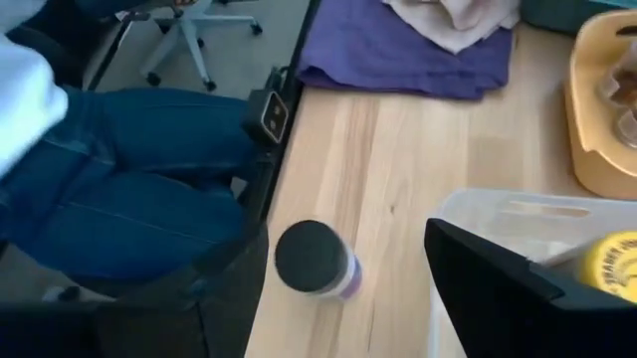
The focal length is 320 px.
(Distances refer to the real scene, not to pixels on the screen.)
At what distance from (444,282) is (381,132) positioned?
26.1cm

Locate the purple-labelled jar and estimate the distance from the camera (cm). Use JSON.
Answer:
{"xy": [314, 260], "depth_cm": 19.5}

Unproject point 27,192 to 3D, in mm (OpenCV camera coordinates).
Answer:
(-498, 23, 544)

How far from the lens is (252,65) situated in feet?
5.19

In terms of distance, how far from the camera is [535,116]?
12.15 inches

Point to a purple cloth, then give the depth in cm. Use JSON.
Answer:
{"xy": [408, 50], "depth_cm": 37.0}

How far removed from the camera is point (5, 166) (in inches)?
20.44

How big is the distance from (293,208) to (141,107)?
46.8 centimetres

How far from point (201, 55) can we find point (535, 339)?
5.823 ft

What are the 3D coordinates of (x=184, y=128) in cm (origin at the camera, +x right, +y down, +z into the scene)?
(-25.3, -9.5, 60.6)

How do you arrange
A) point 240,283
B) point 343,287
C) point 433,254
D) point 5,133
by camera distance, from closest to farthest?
point 240,283 → point 433,254 → point 343,287 → point 5,133

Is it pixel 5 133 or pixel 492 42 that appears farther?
pixel 5 133

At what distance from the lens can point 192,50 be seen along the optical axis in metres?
1.57

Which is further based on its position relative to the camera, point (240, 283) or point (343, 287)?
point (343, 287)

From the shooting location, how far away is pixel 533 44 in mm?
340

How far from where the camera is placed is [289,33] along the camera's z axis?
1613 mm

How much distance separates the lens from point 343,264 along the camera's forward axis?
0.20m

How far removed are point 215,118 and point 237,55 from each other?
116.6cm

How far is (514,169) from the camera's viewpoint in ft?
0.96
